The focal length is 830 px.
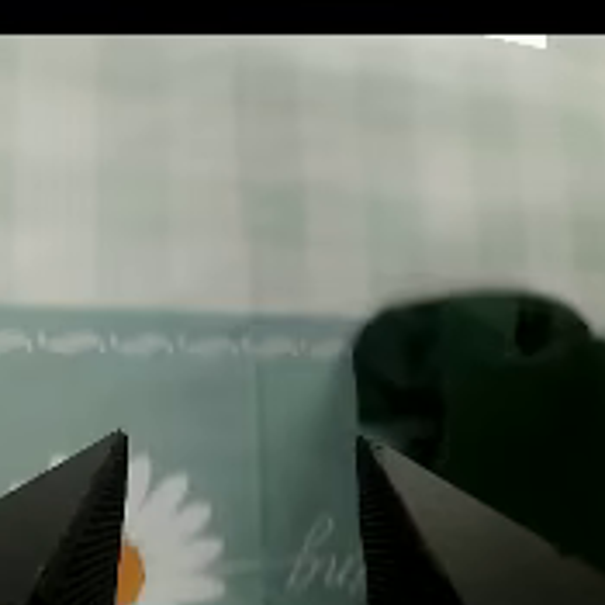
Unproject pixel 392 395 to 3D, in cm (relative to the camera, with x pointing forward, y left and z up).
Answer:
(45.9, -4.9, -5.1)

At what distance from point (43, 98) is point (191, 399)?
0.166 meters

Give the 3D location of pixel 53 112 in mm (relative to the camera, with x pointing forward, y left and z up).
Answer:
(409, 123, 94)

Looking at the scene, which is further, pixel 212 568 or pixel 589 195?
pixel 589 195

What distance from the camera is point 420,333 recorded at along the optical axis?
1.479ft

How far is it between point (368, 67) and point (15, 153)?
216 mm

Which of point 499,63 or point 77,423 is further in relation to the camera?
point 499,63

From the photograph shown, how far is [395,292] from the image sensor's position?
1.566 feet

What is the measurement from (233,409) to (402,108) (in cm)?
21.3

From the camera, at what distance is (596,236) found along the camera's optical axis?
1.818ft

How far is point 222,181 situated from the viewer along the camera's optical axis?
1.451 feet

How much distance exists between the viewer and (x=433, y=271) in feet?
1.612

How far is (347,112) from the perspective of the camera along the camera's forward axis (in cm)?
48.7

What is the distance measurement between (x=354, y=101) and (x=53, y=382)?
238 millimetres

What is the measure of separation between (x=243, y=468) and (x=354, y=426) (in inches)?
2.68

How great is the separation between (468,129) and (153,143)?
0.670ft

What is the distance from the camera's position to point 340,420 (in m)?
0.446

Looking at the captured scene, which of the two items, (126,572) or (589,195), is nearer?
(126,572)

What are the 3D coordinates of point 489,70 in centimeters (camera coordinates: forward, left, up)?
(54.2, -11.8, 14.7)

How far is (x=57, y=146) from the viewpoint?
0.406 metres

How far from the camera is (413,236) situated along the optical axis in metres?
0.490
